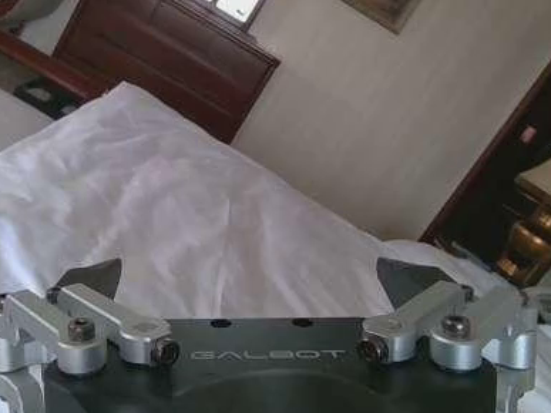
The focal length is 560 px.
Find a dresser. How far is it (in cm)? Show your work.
Position in the image: (134, 33)
Opposite edges: (80, 3), (251, 107)
Size in pixels = √((251 - 80)² + (107 - 3)²) = 200 px
True size ≈ 112.4 cm
Depth = focal length · true size / size in pixels = 560 · 112.4 / 200 = 314.7 cm
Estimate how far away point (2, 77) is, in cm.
315.6
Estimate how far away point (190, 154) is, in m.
1.448
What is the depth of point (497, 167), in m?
3.647
